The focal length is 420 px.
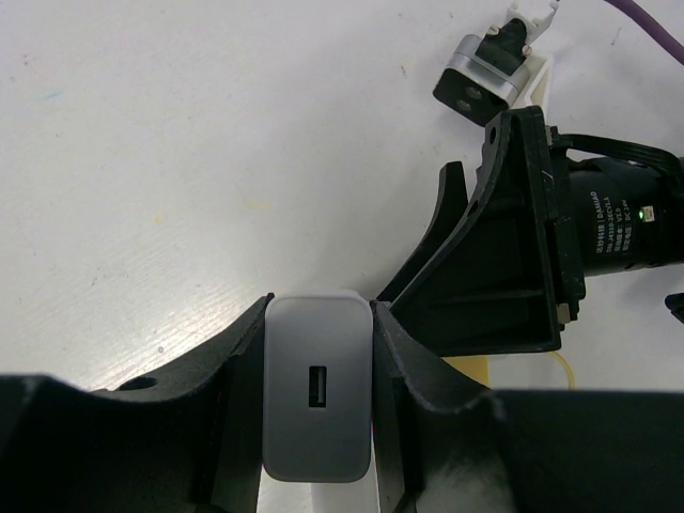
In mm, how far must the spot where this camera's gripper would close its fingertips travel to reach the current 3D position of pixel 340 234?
159

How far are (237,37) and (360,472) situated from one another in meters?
0.313

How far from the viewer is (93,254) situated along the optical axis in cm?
29.1

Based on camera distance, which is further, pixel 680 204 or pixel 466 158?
pixel 466 158

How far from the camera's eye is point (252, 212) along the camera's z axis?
301 millimetres

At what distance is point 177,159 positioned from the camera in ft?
0.990

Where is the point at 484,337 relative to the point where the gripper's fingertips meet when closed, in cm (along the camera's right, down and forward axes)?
(7.0, 1.7, 3.6)

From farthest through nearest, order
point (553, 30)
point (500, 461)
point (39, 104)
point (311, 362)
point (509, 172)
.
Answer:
point (553, 30) → point (39, 104) → point (509, 172) → point (311, 362) → point (500, 461)

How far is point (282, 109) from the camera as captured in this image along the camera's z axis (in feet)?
1.019

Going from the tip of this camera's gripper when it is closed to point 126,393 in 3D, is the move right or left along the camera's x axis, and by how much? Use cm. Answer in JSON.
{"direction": "left", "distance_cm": 2.5}

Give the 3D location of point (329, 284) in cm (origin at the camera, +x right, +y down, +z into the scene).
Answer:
(-0.8, 1.8, 29.9)

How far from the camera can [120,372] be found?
0.284 m

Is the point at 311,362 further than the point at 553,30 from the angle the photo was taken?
No

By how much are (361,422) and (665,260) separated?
7.32 inches

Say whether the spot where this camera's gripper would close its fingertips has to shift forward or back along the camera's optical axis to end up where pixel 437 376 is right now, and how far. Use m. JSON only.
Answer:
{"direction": "back", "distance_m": 0.067}

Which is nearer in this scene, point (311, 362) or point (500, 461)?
point (500, 461)

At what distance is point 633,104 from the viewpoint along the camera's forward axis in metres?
0.332

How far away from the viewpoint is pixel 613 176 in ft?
0.670

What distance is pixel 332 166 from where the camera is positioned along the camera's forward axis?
309 mm

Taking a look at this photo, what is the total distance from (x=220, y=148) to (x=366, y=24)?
0.149 metres

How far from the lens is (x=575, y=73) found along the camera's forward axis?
330mm

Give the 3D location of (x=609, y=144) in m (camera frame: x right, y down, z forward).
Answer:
(0.125, -0.053, 0.192)

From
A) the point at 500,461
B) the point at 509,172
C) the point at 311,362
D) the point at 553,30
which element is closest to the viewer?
the point at 500,461

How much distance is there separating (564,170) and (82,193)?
0.304m

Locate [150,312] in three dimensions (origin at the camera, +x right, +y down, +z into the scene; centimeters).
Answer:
(-13.2, 3.7, 28.9)

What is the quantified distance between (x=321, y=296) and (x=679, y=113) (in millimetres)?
373

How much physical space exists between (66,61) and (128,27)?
5.2 centimetres
